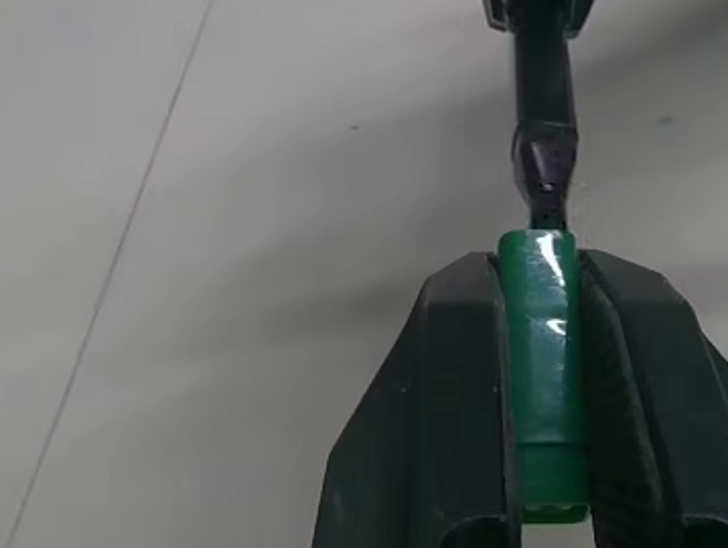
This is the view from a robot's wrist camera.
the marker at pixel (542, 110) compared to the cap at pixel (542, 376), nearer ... The cap.
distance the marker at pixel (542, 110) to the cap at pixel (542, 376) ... 4 centimeters.
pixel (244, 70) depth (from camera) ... 36 centimeters.
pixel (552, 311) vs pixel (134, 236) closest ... Pixel (552, 311).
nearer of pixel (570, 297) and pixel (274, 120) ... Pixel (570, 297).
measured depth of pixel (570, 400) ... 9 centimeters.
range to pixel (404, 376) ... 8 centimeters.
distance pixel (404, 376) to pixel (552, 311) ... 2 centimeters.
